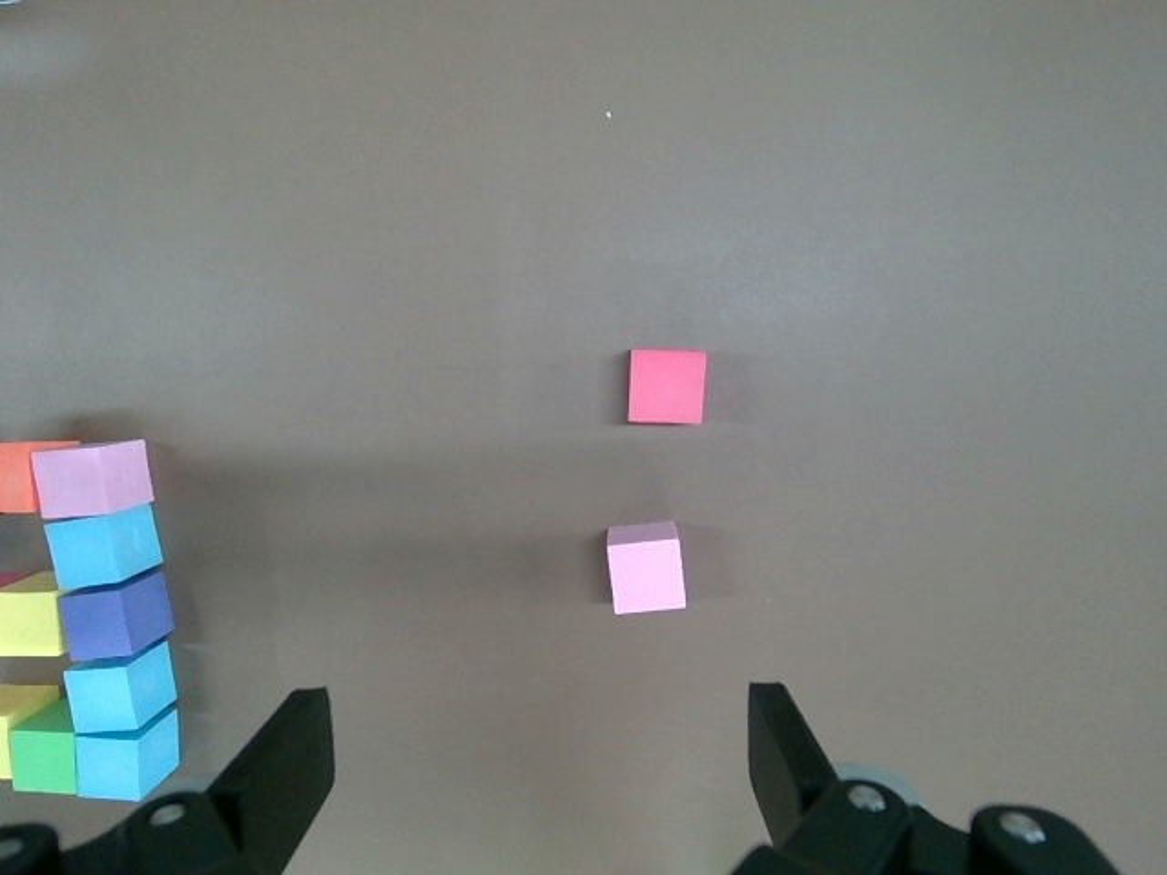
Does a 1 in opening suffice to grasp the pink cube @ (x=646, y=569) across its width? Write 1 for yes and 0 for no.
0
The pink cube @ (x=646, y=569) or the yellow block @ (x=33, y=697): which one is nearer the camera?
It looks like the pink cube is nearer.
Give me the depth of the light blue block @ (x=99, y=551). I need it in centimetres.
It's 61.9 cm away.
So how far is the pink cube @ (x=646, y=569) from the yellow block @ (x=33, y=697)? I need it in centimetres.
Roughly 61.7 cm in a straight line.
